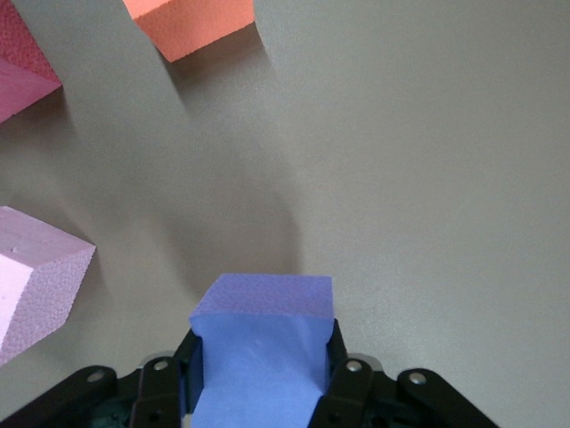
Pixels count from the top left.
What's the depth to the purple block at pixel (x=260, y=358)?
13.1 centimetres, roughly.
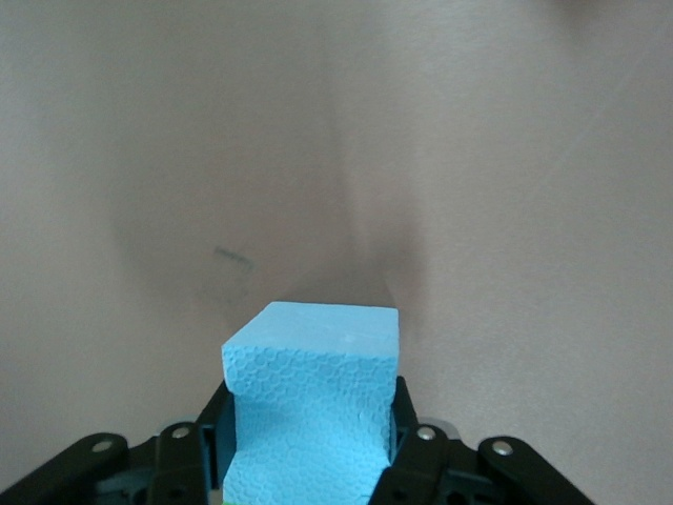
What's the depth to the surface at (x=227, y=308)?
19.6 centimetres, roughly.
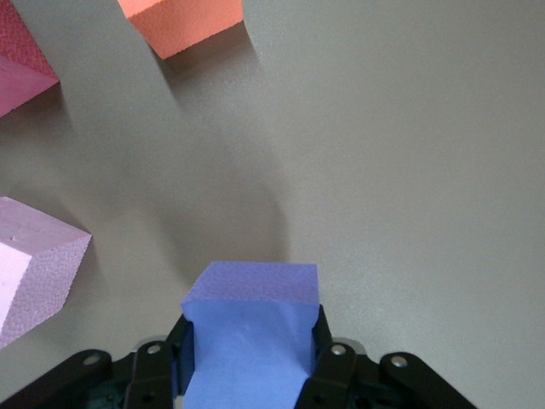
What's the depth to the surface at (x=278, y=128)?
22.2 centimetres, roughly.
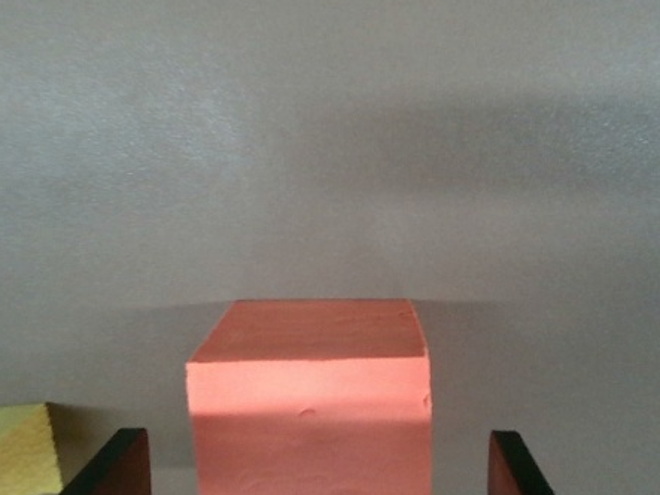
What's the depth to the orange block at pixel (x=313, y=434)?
14.6 centimetres, roughly.
